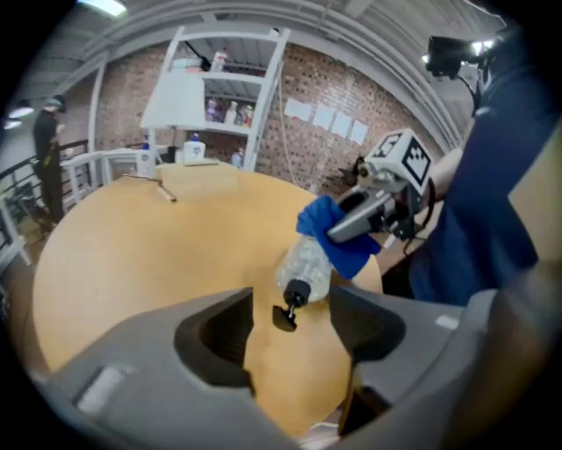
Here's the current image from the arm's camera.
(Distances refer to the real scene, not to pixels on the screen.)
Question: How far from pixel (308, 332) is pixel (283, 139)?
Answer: 170.6 centimetres

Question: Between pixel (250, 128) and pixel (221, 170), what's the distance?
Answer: 70.1 centimetres

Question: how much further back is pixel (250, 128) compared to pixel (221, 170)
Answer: 45.8 centimetres

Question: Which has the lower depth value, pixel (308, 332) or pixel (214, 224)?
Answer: pixel (308, 332)

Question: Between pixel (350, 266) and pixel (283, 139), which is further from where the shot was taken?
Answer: pixel (283, 139)

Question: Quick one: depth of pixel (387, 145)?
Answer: 14.7 centimetres

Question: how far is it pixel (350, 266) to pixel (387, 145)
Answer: 18.2 centimetres

